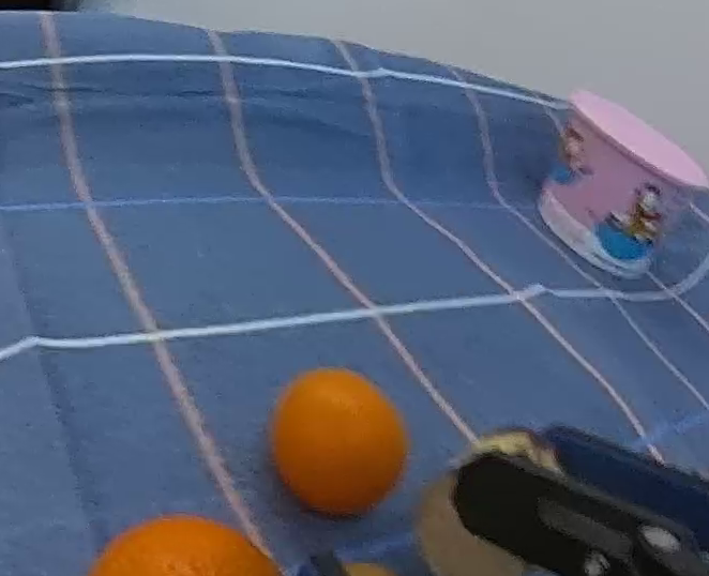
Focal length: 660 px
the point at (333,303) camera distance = 25.4 centimeters
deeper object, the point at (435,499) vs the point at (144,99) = The point at (144,99)
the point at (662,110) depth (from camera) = 97.5 centimeters
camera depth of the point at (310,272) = 26.9 centimeters
